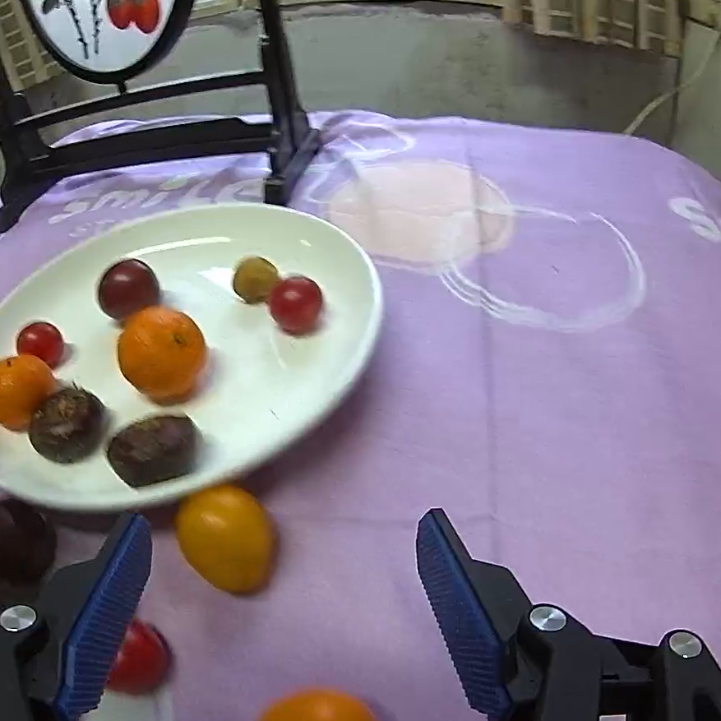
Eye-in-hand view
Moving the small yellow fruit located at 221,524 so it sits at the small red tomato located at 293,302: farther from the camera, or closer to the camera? farther
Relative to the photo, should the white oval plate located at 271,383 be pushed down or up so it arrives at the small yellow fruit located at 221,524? down
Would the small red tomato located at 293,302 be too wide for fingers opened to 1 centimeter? Yes.
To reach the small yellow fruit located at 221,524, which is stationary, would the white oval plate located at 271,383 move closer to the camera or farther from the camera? closer
